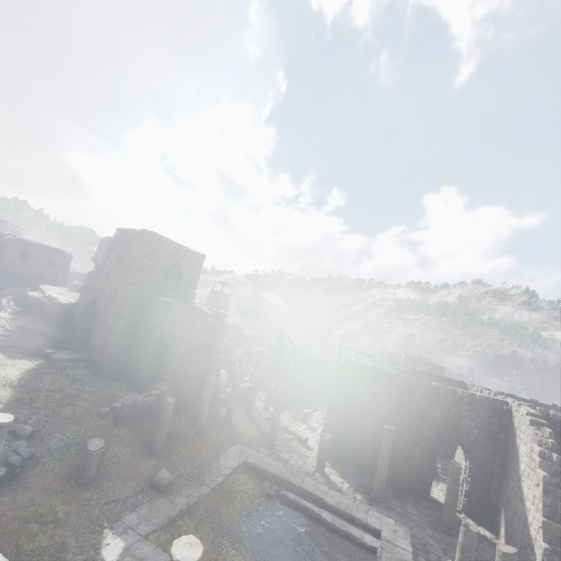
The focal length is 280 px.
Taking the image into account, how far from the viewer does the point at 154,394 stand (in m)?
16.8

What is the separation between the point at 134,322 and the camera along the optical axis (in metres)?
20.2

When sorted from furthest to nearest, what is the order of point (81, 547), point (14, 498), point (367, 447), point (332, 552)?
point (367, 447), point (332, 552), point (14, 498), point (81, 547)

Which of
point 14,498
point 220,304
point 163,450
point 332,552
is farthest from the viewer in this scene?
point 220,304

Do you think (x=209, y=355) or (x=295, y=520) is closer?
(x=295, y=520)

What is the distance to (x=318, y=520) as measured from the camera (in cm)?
1331

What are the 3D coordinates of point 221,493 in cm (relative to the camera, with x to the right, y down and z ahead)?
(-276, 993, 1310)

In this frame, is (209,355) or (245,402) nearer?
(209,355)

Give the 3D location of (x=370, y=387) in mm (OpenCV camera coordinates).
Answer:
(6326, 7499, 19750)

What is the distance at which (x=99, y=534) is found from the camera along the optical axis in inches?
363

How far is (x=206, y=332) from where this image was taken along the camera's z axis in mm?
21859

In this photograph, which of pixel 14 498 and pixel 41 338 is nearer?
pixel 14 498

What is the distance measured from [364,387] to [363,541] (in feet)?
28.3

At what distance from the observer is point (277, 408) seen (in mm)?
18797

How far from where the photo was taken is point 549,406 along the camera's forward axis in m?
23.3

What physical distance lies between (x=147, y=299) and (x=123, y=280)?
2.21 metres

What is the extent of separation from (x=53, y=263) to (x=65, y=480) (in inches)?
1021

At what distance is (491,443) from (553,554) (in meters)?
5.96

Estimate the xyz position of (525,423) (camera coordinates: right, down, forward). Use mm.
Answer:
(12719, 7441, 14562)

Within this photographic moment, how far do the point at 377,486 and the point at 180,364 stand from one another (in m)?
13.7

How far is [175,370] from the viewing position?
18156 mm

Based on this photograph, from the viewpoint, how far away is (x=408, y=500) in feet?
54.5

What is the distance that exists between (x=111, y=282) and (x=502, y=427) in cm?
2750
